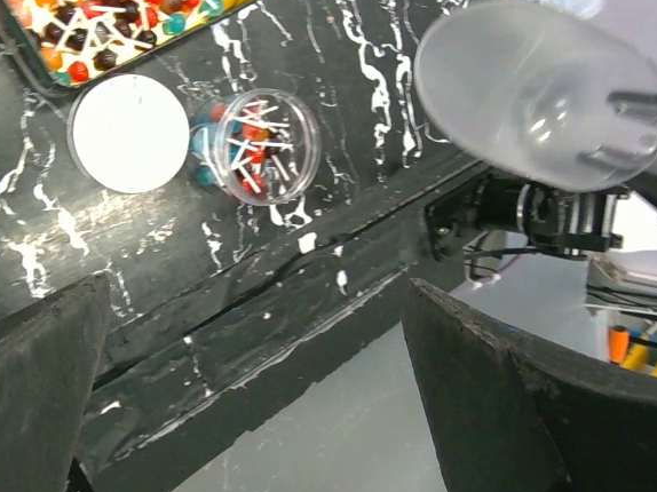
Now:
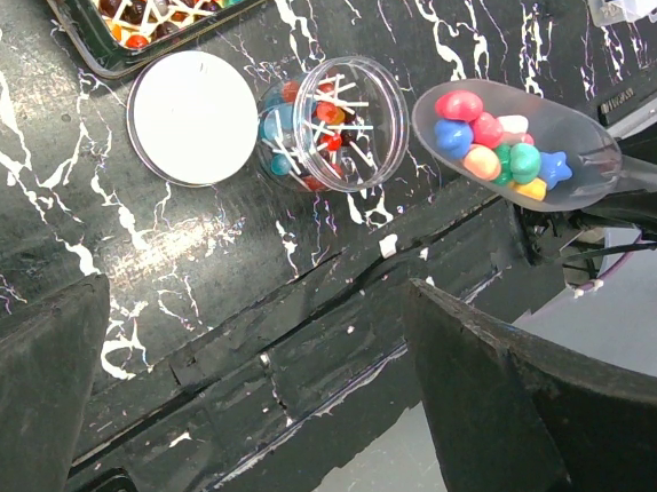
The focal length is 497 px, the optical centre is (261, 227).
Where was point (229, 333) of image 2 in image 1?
[158, 318]
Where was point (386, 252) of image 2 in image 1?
[304, 248]
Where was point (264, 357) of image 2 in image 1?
[188, 339]
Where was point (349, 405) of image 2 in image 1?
[262, 380]
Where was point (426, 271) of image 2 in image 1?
[339, 266]
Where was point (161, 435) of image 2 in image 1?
[94, 404]
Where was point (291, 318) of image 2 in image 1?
[214, 305]
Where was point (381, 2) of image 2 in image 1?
[311, 26]
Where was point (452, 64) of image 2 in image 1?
[375, 82]
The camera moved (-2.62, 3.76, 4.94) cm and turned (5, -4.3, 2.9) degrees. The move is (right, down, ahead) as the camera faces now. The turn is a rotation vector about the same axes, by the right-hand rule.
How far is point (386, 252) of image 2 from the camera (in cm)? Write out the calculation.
Match in image 1: (304, 248)
Lens distortion: small
With the camera's turn undone = (304, 248) rotated by (-5, 4.3, -2.9) degrees = (345, 289)
Parallax in x = 345 - 386 = -41 px
Pixels from centre = 345 - 261 = 84 px
Depth = (focal length * move right - pixels from centre * move ahead) / parallax = (497 * (-2.62) - 84 * 4.94) / (-41) = (-1302.14 - 414.96) / (-41) = -1717.1 / (-41) = 41.9 cm
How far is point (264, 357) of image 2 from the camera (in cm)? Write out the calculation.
Match in image 1: (188, 339)
Lens distortion: small
With the camera's turn undone = (188, 339) rotated by (-5, 4.3, -2.9) degrees = (231, 387)
Parallax in x = 231 - 264 = -33 px
Pixels from centre = 231 - 261 = -30 px
Depth = (focal length * move right - pixels from centre * move ahead) / parallax = (497 * (-2.62) - (-30) * 4.94) / (-33) = (-1302.14 - (-148.2)) / (-33) = -1153.94 / (-33) = 35.0 cm
